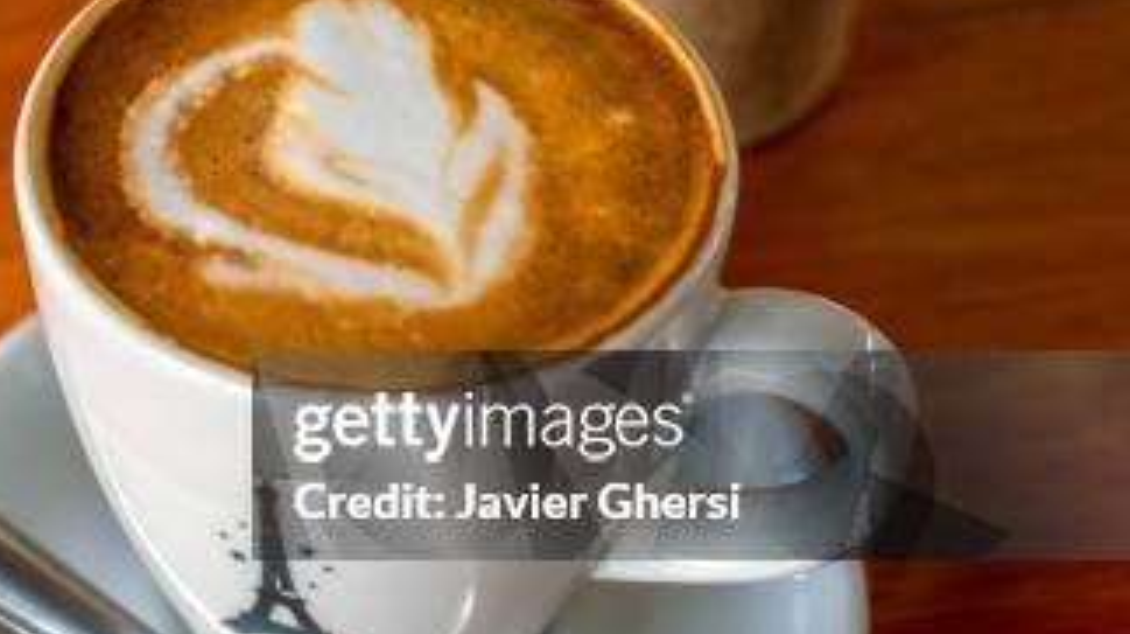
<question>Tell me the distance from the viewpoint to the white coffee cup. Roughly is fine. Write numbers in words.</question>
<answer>forty-two centimetres</answer>
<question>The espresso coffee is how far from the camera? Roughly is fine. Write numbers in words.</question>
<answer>forty-four centimetres</answer>
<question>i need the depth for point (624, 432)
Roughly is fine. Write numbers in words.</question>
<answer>forty-three centimetres</answer>
